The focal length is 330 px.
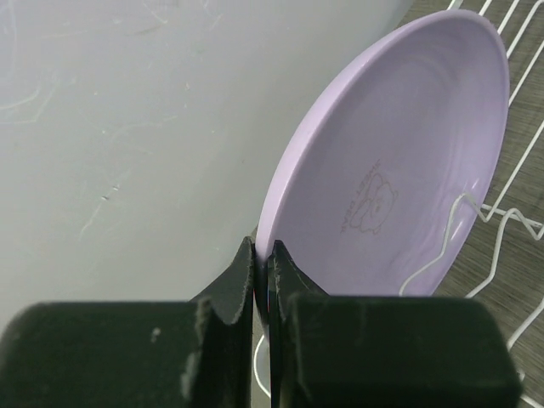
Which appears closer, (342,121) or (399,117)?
(342,121)

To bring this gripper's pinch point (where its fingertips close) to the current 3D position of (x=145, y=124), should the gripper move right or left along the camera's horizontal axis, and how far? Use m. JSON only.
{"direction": "left", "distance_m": 0.114}

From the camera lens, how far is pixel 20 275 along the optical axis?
1.009ft

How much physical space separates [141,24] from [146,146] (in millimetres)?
105

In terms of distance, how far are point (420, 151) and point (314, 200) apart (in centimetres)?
8.1

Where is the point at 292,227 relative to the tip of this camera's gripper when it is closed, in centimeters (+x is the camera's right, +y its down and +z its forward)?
(1.2, -0.8, 0.2)

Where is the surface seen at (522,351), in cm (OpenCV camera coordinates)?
(17.5, 10.2, 23.2)

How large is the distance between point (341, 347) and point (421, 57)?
0.16 meters

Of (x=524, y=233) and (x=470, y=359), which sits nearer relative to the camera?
(x=470, y=359)

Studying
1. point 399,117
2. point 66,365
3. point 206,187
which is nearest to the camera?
point 66,365

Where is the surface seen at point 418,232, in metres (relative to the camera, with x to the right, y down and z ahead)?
(0.099, 0.018, 0.225)

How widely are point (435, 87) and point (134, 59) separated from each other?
23.4 cm

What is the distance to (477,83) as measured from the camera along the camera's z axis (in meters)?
0.18

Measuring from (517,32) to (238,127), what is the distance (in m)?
0.28

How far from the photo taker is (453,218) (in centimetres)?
23.2

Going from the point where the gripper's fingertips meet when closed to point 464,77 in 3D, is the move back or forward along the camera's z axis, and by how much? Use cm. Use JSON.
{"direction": "forward", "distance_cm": 2.6}

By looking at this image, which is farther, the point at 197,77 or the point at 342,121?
the point at 197,77

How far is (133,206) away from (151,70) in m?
0.13

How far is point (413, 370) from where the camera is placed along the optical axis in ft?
0.10

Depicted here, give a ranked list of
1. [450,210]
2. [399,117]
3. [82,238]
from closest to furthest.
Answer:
[399,117] → [450,210] → [82,238]

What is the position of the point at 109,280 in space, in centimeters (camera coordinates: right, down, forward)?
(-18.0, 8.3, 36.5)

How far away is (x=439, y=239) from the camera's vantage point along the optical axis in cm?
23.4

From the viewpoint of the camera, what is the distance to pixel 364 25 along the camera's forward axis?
1.299ft

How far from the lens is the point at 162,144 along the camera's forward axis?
32.6 cm

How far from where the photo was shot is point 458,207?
0.759 feet

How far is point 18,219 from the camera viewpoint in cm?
28.4

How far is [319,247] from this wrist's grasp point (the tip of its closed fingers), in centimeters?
3.5
